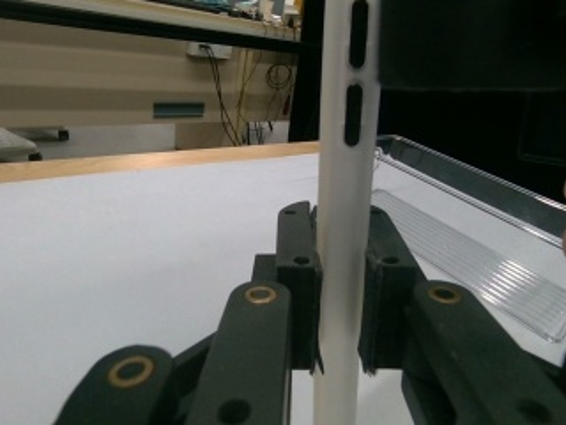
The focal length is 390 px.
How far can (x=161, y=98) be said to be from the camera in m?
1.477

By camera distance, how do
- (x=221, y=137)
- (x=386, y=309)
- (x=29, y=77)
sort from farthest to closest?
(x=221, y=137) > (x=29, y=77) > (x=386, y=309)

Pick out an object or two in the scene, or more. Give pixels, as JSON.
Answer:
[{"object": "case", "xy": [345, 177]}]

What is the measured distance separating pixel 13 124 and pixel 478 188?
1387 millimetres

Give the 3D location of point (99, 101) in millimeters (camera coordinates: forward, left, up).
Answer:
(1355, 642, 388)

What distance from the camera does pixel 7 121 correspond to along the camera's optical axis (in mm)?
1228

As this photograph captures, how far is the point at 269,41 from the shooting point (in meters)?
1.260

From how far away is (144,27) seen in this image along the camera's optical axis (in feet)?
3.339

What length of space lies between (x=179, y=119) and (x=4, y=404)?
148.5 centimetres

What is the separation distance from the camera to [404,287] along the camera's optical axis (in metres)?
0.077

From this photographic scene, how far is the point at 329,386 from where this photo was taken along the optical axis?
0.093 metres

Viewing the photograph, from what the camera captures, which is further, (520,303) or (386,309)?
(520,303)

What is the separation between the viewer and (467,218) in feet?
1.520

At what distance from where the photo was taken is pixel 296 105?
1.528 metres

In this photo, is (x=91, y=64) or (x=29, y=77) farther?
(x=91, y=64)

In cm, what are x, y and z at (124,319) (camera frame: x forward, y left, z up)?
(23.6, 9.7, -6.6)

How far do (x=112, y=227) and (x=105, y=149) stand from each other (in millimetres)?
1905

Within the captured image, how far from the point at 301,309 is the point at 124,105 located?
150.9cm
